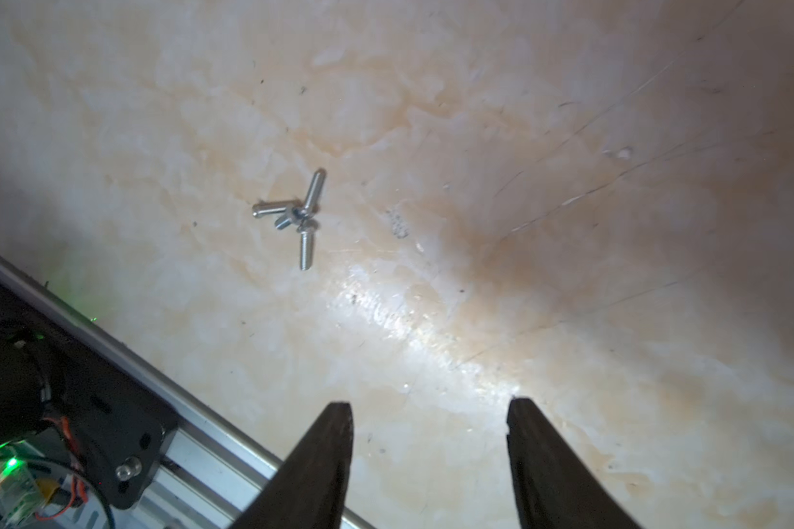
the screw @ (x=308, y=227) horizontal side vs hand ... left
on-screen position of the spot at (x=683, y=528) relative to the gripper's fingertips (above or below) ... below
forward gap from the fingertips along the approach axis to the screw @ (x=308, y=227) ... 0.11 m
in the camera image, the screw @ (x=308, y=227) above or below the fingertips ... above
